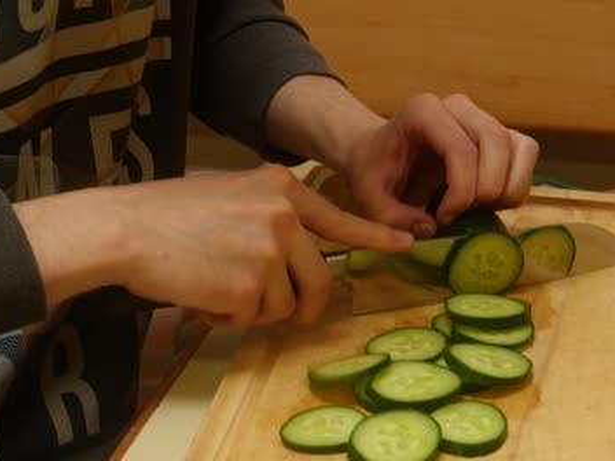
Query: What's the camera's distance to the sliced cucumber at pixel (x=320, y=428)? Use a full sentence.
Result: The depth of the sliced cucumber at pixel (x=320, y=428) is 0.952 metres.
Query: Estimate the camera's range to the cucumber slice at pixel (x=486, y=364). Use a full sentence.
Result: Measured from the camera, the cucumber slice at pixel (x=486, y=364) is 0.991 metres away.
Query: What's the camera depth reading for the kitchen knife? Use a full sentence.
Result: The kitchen knife is at a depth of 1.102 metres.
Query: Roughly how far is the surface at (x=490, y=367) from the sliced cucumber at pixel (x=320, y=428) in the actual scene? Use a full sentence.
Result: Between the surface at (x=490, y=367) and the sliced cucumber at pixel (x=320, y=428), the distance is 0.103 metres.
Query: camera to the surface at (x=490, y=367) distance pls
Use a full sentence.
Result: In this image, the depth of the surface at (x=490, y=367) is roughly 0.986 metres.
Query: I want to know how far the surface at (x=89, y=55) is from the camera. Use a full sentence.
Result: From the lens, the surface at (x=89, y=55) is about 1.084 metres away.
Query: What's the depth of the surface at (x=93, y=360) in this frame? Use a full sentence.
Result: The camera is separated from the surface at (x=93, y=360) by 1.078 metres.
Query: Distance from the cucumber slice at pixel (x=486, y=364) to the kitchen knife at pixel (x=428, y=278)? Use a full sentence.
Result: The distance from the kitchen knife at pixel (x=428, y=278) to the cucumber slice at pixel (x=486, y=364) is 0.121 metres.
